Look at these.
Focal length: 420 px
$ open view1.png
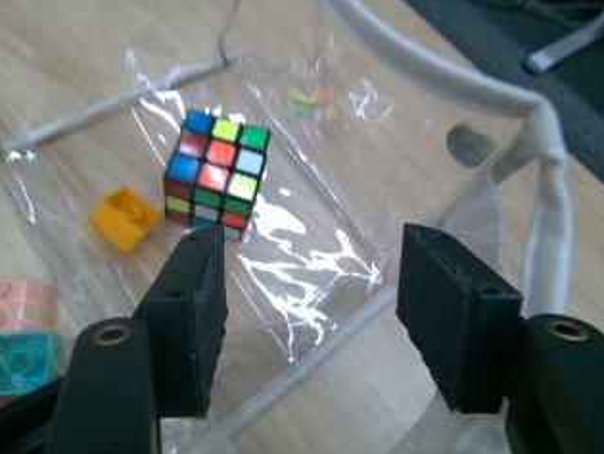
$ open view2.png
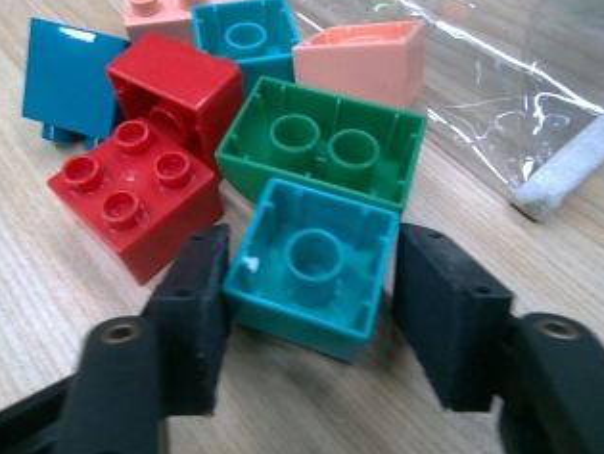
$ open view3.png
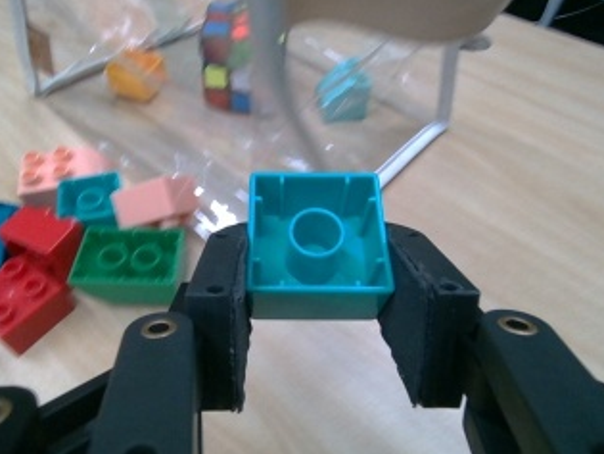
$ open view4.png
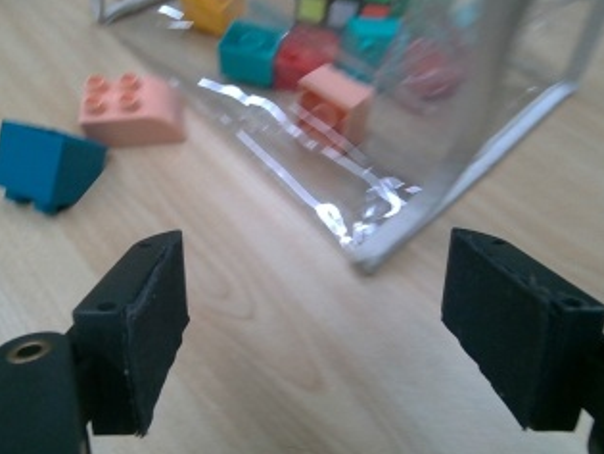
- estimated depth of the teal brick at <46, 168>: 167 mm
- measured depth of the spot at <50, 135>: 167 mm
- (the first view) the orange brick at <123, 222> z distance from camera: 255 mm
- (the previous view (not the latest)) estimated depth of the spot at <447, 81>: 287 mm
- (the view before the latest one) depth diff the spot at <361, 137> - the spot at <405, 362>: 216 mm
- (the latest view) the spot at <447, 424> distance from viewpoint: 149 mm
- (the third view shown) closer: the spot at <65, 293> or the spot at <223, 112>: The spot at <65, 293>
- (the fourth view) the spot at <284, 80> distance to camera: 237 mm
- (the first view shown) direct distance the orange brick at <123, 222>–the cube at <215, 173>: 67 mm
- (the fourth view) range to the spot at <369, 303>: 173 mm
